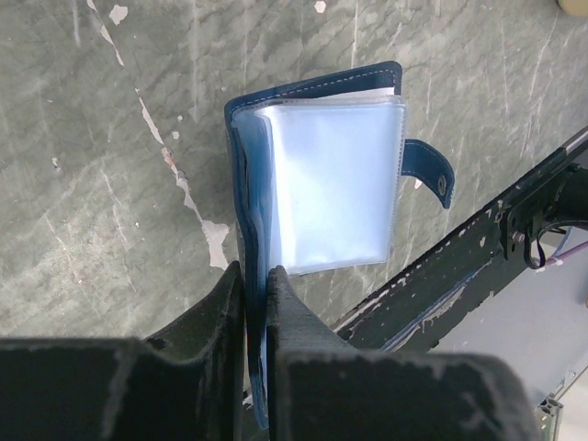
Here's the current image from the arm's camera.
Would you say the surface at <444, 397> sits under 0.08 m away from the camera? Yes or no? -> Yes
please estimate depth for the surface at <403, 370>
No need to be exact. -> Approximately 0.03 m
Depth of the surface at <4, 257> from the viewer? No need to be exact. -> Approximately 0.18 m
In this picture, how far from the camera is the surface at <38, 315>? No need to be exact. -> Approximately 0.20 m
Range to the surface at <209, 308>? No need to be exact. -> Approximately 0.10 m
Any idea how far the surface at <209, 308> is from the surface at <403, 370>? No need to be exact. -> Approximately 0.07 m
